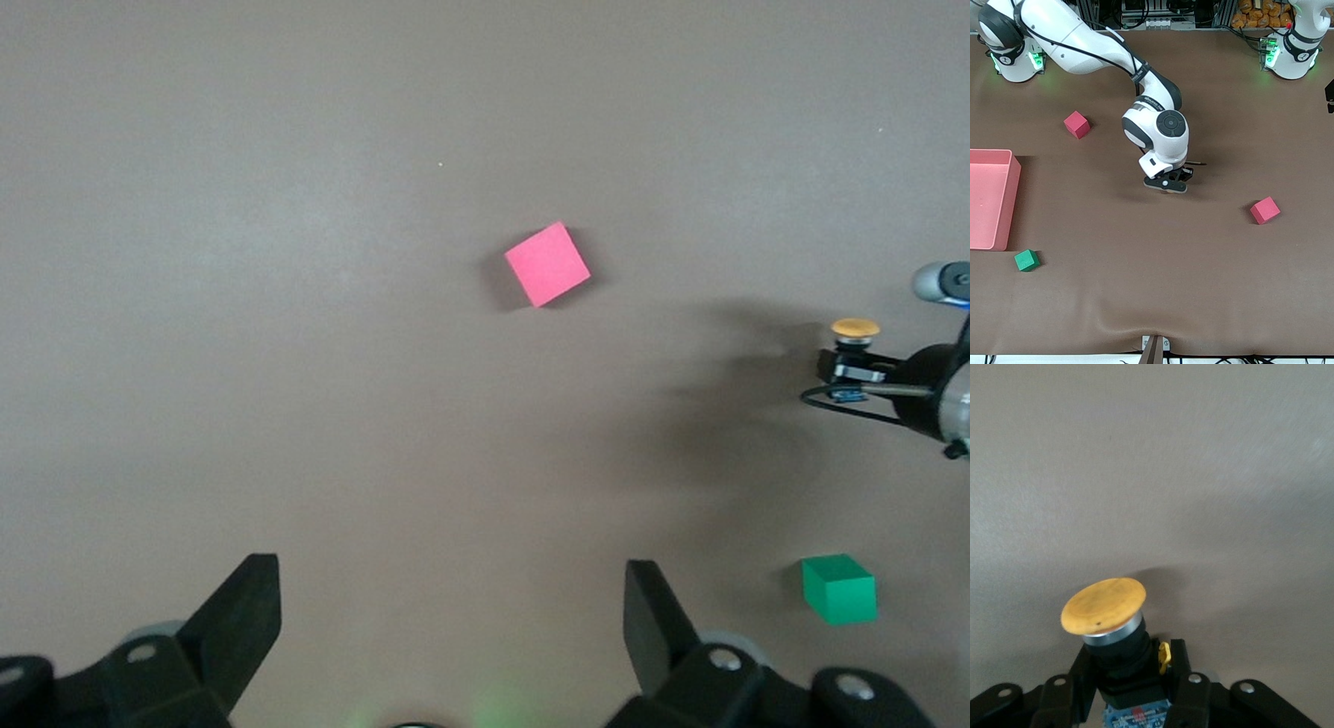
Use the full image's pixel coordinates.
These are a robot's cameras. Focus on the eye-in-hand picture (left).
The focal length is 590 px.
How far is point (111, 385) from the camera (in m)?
0.635
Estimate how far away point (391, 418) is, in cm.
63.1
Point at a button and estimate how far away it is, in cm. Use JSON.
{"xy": [856, 327], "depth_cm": 46.9}
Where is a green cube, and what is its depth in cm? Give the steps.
Pixel: (837, 588)
Opposite edges: (836, 556), (842, 626)
Size in the image = sqrt((842 - 836)**2 + (626 - 556)**2) = 70 px
Physical size ~ 7.0 cm
Depth = focal length * physical size / size in the image = 590 * 7.0 / 70 = 59.0 cm
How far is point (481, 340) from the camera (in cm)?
61.6
